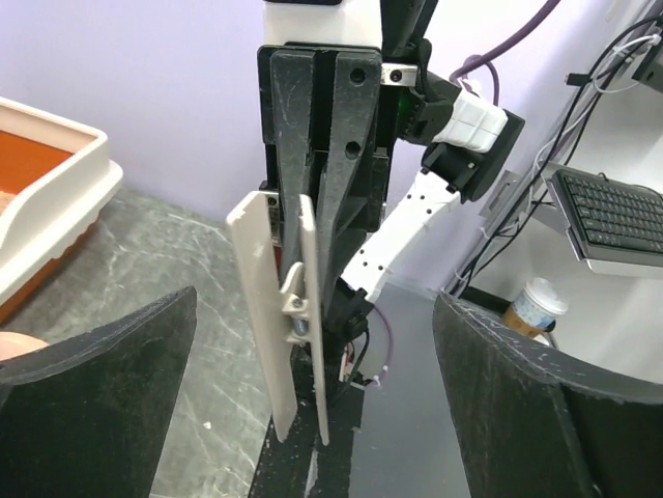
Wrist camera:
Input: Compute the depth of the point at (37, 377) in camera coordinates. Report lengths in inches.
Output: about 2.8 in
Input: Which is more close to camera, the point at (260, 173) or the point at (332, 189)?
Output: the point at (332, 189)
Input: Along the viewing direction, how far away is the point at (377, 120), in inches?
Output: about 8.8 in
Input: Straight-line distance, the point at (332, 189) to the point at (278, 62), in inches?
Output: about 2.5 in
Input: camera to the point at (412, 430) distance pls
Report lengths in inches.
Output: about 23.6 in
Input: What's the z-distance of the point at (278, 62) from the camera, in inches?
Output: about 7.4 in
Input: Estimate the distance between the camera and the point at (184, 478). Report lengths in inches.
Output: about 17.5 in
